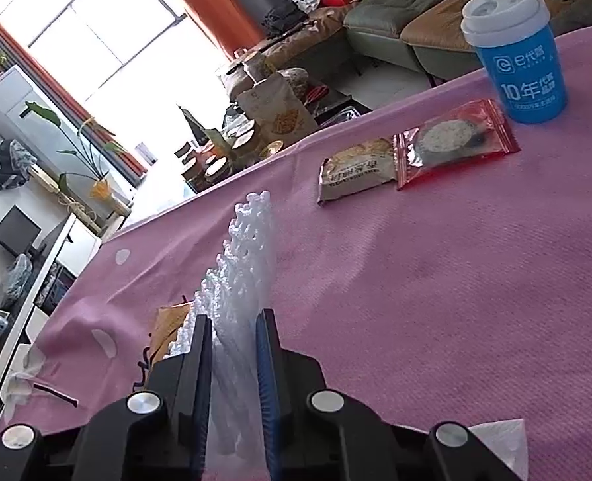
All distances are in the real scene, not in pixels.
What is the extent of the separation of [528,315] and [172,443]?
0.471 ft

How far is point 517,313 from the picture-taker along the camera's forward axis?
0.15 metres

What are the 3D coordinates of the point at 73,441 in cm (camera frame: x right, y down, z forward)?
(-4.2, 4.1, 6.5)

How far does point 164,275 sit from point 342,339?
21.1cm

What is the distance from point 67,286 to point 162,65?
2.40 metres

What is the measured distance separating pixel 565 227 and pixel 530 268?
0.03m

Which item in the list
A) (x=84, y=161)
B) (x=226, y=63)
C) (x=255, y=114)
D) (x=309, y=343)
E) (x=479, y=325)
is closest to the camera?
(x=479, y=325)

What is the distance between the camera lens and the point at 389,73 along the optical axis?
205.2 cm

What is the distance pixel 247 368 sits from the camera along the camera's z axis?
110mm

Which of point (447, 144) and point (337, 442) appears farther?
point (447, 144)

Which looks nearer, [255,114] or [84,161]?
[255,114]

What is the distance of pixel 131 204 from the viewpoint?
3.31 meters

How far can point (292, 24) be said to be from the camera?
249.9 cm

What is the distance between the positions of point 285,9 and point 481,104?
2798 mm

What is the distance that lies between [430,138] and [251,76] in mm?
1651

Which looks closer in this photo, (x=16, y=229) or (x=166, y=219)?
(x=166, y=219)

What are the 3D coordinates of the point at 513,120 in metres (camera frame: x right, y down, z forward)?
(0.142, -0.074, 0.226)

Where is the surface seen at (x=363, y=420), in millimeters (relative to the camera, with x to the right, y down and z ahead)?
(14, 34, 71)

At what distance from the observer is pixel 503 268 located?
0.17 metres

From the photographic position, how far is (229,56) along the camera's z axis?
10.732 ft

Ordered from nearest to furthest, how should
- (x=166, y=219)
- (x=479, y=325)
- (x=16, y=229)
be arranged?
(x=479, y=325) < (x=166, y=219) < (x=16, y=229)

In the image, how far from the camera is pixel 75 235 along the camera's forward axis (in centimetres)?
262.9

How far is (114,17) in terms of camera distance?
3.13 metres
